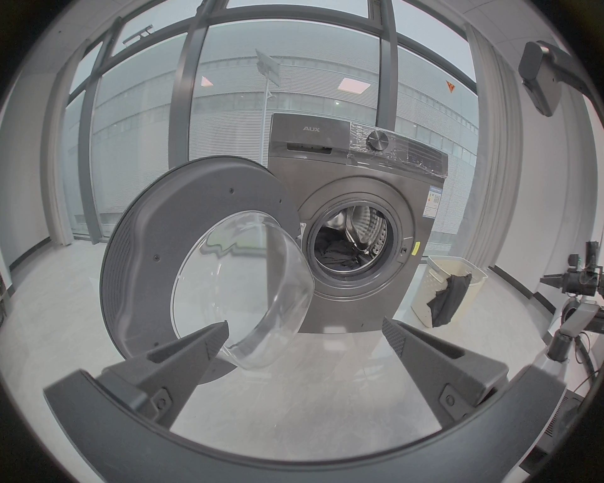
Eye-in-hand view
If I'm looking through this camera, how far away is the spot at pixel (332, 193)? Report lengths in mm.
460 mm
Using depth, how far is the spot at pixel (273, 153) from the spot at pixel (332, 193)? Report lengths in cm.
19.7 cm
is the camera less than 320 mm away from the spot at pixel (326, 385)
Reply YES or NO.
NO
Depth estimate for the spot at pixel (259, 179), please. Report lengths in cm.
25.6 cm
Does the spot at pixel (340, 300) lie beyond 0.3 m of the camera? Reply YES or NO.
YES
